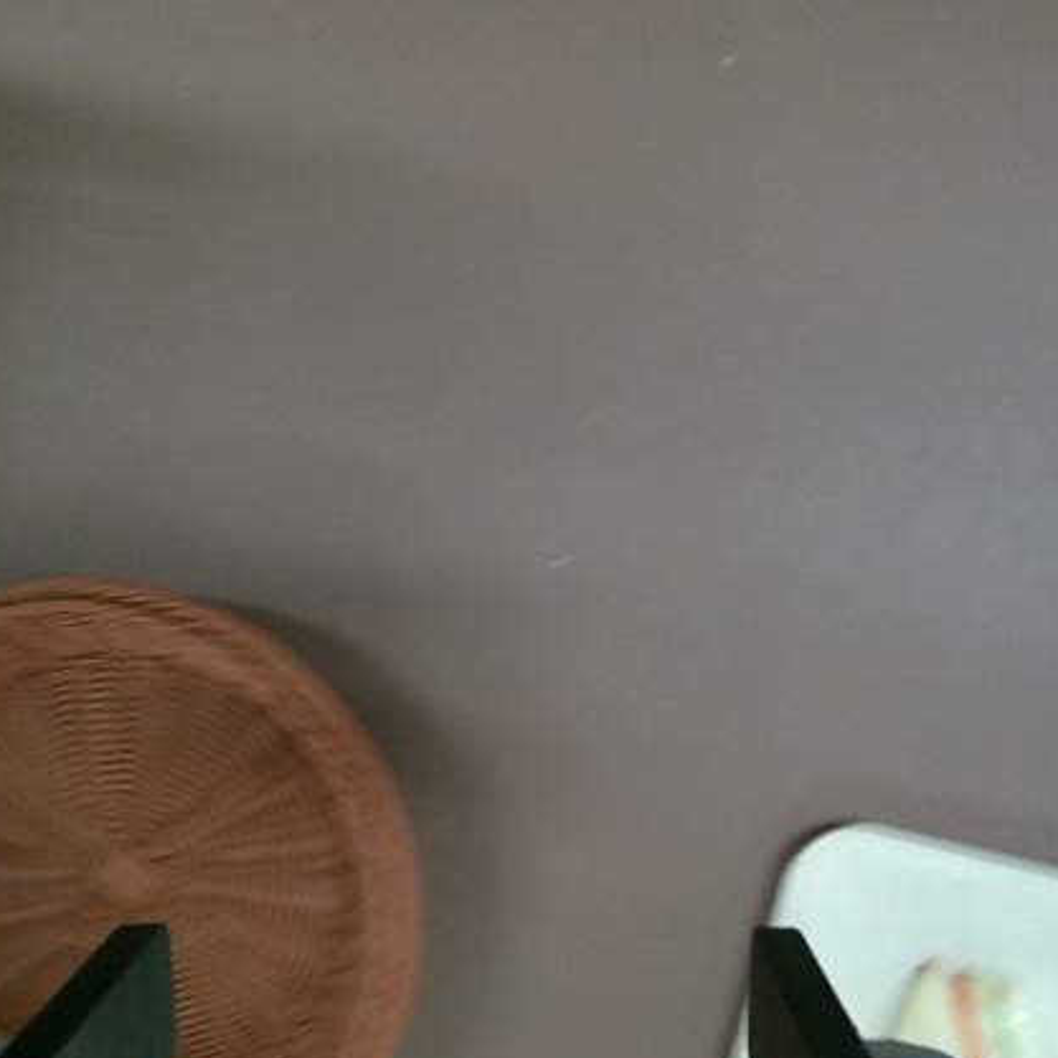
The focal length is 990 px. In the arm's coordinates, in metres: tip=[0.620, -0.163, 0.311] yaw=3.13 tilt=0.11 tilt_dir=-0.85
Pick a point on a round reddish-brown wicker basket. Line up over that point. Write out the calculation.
Round reddish-brown wicker basket: pixel (74, 759)
Going straight down, the gripper lands at: (562, 679)
Offset right in the picture: about -0.236 m
Offset up in the picture: about -0.038 m
Picture right, in the arm's axes = (cos(yaw), sin(yaw)) = (cos(3.13), sin(3.13)) = (-1.000, 0.012)
Picture up, in the arm's axes = (-sin(yaw), cos(yaw)) = (-0.012, -1.000)
Move = offset right * picture right + offset up * picture up = -0.236 * (-1.000, 0.012) + (-0.038) * (-0.012, -1.000) = (0.236, 0.035) m
New position = tip + move = (0.620, -0.163) + (0.236, 0.035) = (0.856, -0.128) m
Distance to move = sqrt(0.236^2 + 0.035^2) = 0.239 m
Already lined up (within 0.02 m)? 0.239 >= 0.02, so no
